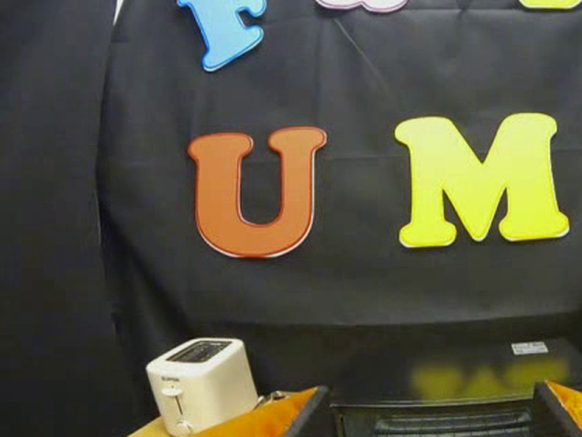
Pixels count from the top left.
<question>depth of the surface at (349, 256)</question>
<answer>about 837 millimeters</answer>
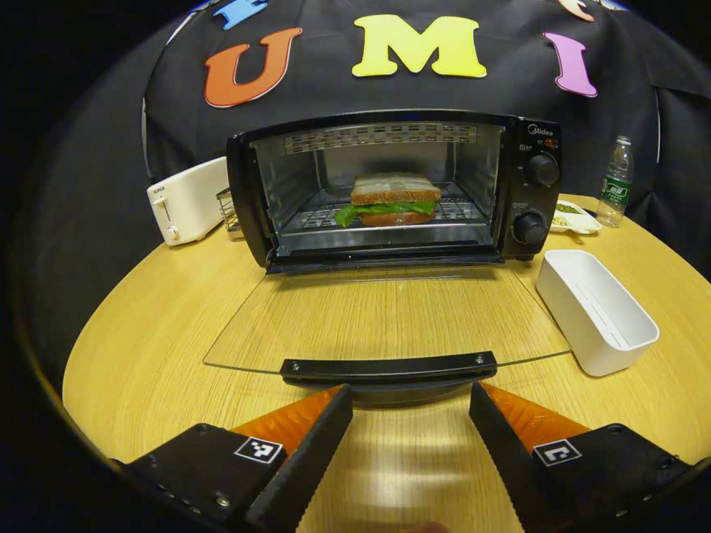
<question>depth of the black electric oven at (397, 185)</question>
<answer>about 269 millimeters</answer>
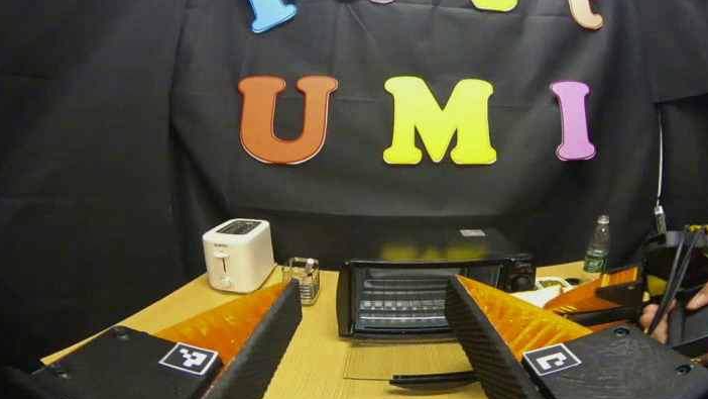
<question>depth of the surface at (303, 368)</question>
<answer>about 438 millimeters</answer>
